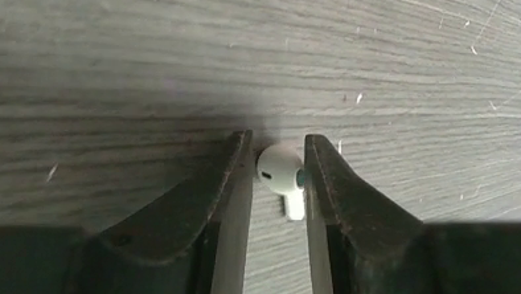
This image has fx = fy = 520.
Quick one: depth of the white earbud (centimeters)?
16 centimetres
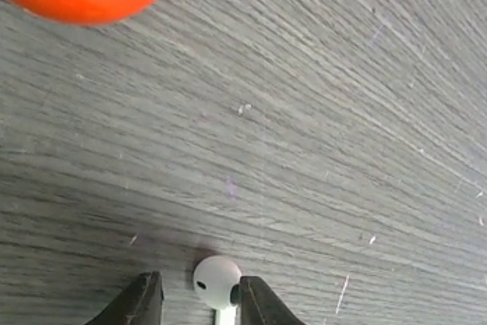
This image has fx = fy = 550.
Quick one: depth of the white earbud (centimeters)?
16 centimetres
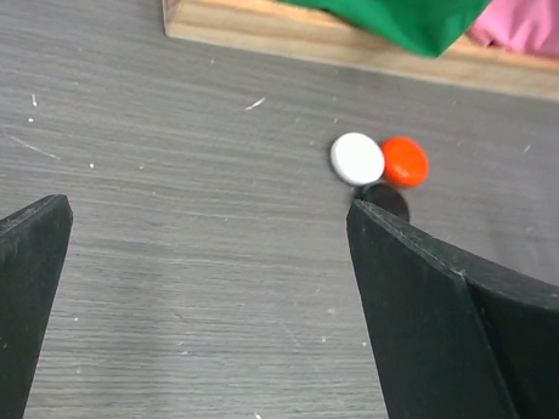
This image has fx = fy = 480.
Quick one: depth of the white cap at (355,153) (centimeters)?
42 centimetres
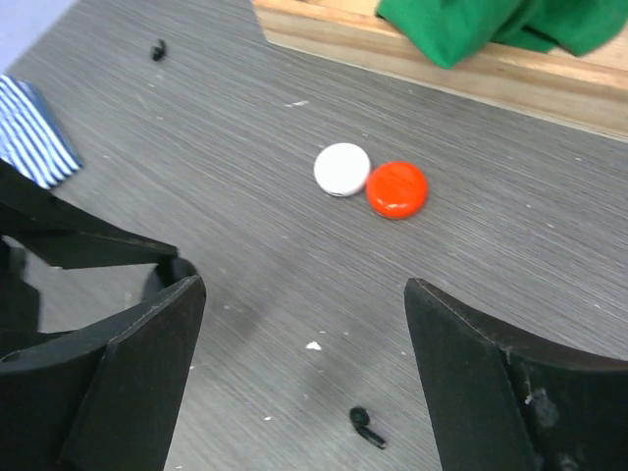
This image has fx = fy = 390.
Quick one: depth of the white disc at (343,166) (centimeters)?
33 centimetres
